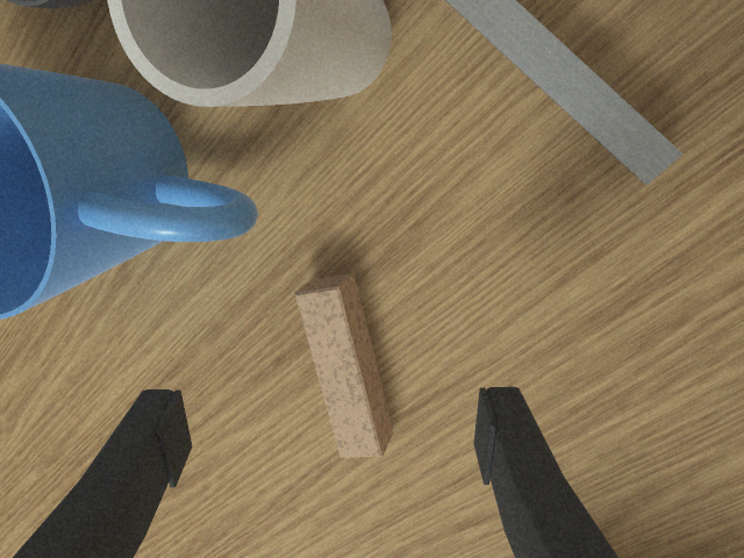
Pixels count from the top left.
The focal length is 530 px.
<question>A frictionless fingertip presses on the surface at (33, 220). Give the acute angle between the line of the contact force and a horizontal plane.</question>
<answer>5°.</answer>
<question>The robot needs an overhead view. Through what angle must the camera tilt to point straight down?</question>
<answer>25°.</answer>
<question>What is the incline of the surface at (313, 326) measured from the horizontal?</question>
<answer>0°.</answer>
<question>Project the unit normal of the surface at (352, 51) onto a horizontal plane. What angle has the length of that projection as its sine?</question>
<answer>88°.</answer>
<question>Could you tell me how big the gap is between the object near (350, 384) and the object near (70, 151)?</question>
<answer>3 cm.</answer>
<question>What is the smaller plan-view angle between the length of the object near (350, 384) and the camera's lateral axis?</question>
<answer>76°.</answer>
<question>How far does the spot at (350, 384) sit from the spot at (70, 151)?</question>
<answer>11 cm.</answer>
